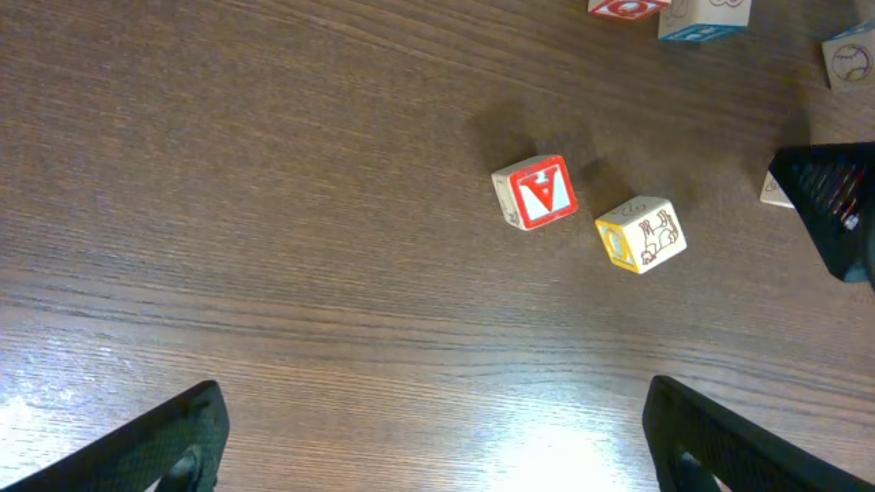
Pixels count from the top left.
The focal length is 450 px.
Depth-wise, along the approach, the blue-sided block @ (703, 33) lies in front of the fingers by 18.8 cm.
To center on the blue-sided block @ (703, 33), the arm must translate right.
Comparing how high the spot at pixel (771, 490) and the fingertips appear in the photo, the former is lower.
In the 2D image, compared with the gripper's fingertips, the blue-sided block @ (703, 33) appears higher.
